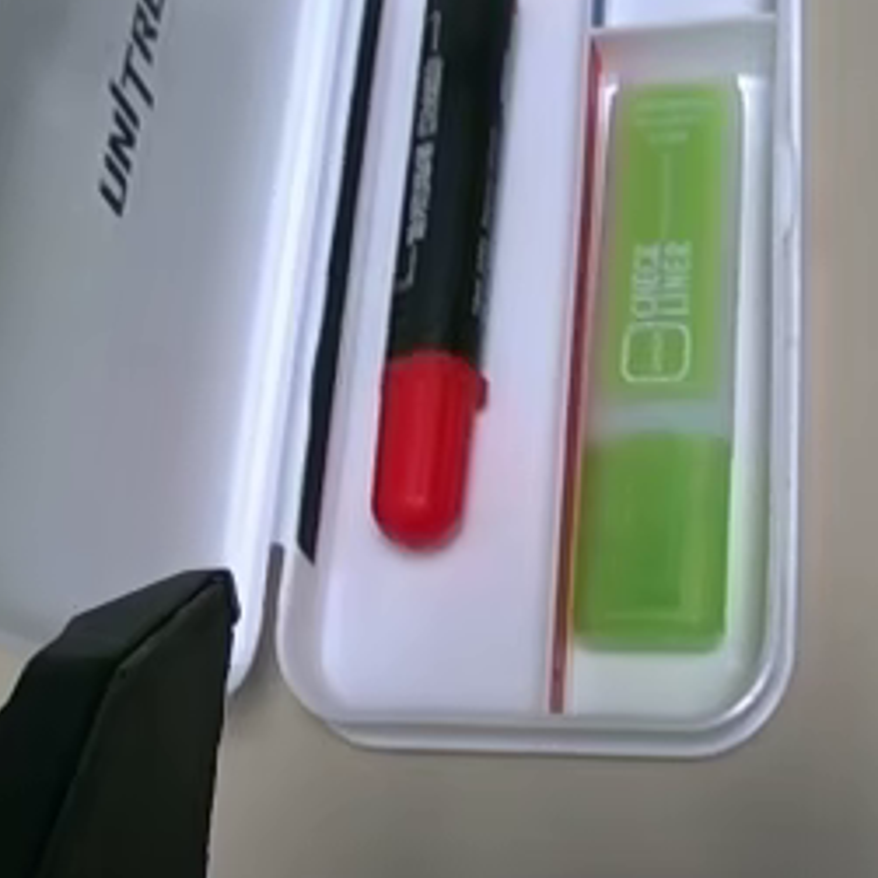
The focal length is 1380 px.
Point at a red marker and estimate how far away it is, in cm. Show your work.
Pixel: (435, 386)
Opposite edges: (398, 240), (489, 248)
Size in pixels = √((489 − 398)² + (248 − 240)²) = 91 px
True size ≈ 1.7 cm
Depth = focal length × true size ÷ size in pixels = 1380 × 1.7 ÷ 91 = 25.8 cm
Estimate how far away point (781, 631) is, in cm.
23.1
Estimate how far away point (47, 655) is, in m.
0.100
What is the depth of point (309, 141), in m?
0.266
